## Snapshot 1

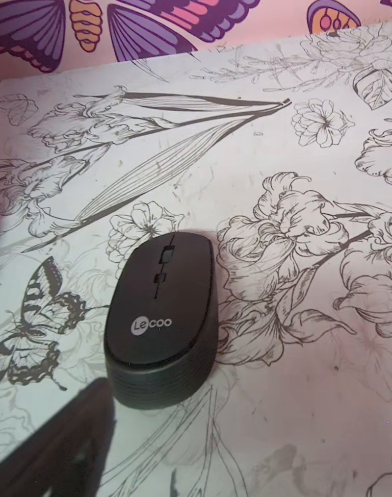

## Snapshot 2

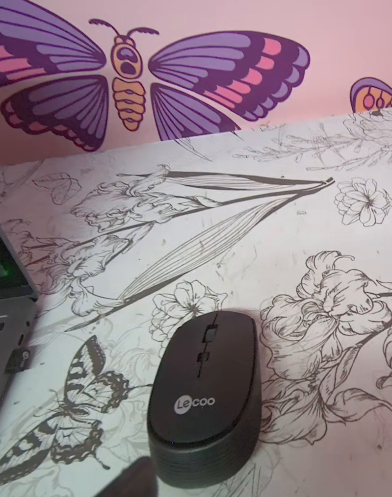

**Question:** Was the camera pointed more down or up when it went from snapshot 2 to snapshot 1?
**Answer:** down

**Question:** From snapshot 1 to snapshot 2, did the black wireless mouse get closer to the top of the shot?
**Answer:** no

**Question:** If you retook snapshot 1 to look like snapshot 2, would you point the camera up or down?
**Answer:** up

